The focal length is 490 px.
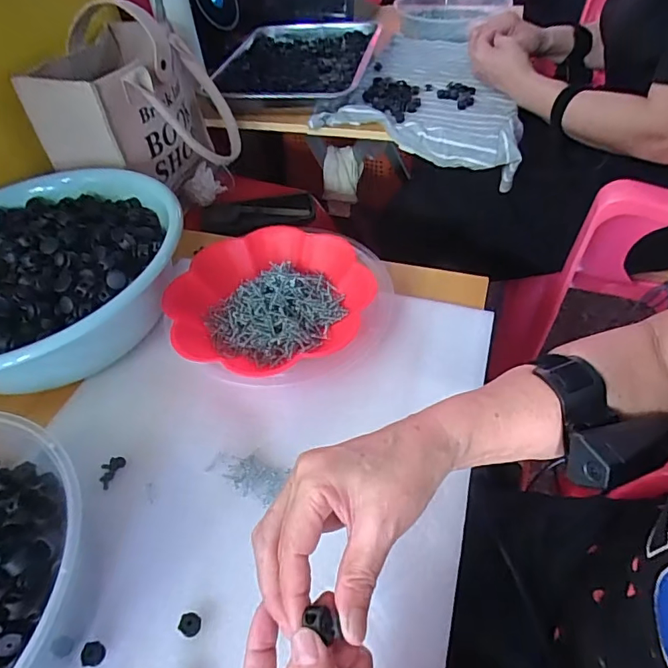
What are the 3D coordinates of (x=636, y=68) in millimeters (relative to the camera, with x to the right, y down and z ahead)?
(371, -326, 593)

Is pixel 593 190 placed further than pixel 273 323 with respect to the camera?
Yes

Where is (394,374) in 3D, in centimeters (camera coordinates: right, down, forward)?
(5.9, 3.9, 47.5)

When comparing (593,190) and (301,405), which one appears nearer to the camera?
(301,405)

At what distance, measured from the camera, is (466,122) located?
0.66 meters

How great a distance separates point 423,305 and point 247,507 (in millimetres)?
270

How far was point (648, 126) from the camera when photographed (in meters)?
0.58

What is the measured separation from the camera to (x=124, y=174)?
559 mm

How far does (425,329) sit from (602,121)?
37.3cm

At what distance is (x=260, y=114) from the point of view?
2.286 feet

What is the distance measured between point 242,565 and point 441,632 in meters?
0.15

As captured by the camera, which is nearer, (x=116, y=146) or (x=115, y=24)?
(x=116, y=146)

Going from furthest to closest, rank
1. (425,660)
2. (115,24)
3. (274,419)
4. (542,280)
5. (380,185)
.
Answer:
(380,185), (542,280), (115,24), (274,419), (425,660)

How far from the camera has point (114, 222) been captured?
0.52m

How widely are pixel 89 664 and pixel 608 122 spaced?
2.470 feet

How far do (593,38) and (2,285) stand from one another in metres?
0.87

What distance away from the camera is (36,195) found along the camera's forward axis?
571mm

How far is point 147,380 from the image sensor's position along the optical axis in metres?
0.48

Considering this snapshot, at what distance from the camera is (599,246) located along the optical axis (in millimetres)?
680

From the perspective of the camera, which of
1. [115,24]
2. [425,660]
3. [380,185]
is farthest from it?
[380,185]

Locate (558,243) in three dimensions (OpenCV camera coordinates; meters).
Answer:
(0.334, -0.134, 0.720)

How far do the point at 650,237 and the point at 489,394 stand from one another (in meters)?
0.53

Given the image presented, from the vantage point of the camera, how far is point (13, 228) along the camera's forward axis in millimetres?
534
